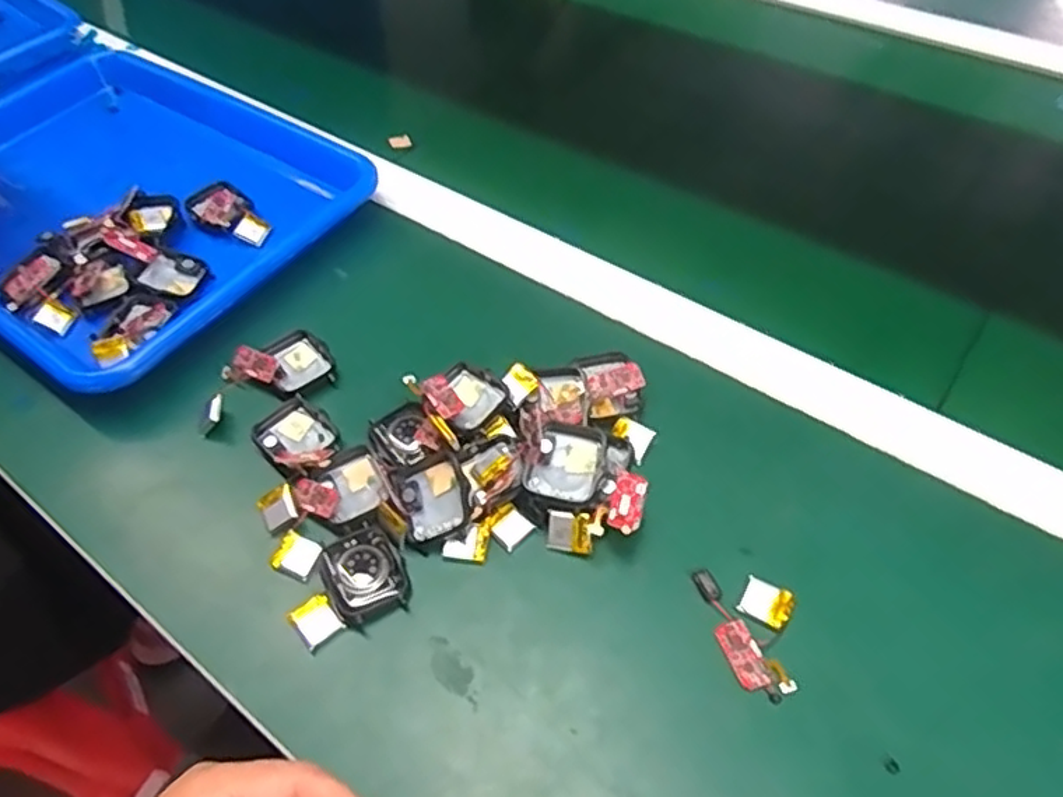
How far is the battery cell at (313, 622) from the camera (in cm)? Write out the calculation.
Edge pixels: (302, 602), (328, 640)
True size: about 2.2 cm
Size in pixels = sqrt((328 - 302)^2 + (640 - 602)^2) = 46 px
Focal length: about 780 px
Distance = focal length * true size / size in pixels = 780 * 2.2 / 46 = 37.3 cm
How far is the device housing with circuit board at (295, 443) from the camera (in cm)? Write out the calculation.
Edge pixels: (268, 462), (327, 415)
True size: about 4.2 cm
Size in pixels = sqrt((327 - 268)^2 + (462 - 415)^2) = 75 px
Distance = focal length * true size / size in pixels = 780 * 4.2 / 75 = 43.7 cm
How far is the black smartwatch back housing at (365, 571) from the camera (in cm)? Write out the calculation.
Edge pixels: (367, 526), (405, 610)
True size: about 4.4 cm
Size in pixels = sqrt((405 - 367)^2 + (610 - 526)^2) = 92 px
Distance = focal length * true size / size in pixels = 780 * 4.4 / 92 = 37.3 cm
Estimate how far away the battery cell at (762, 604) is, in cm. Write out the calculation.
Edge pixels: (742, 594), (791, 616)
True size: about 2.5 cm
Size in pixels = sqrt((791 - 742)^2 + (616 - 594)^2) = 54 px
Distance = focal length * true size / size in pixels = 780 * 2.5 / 54 = 36.1 cm
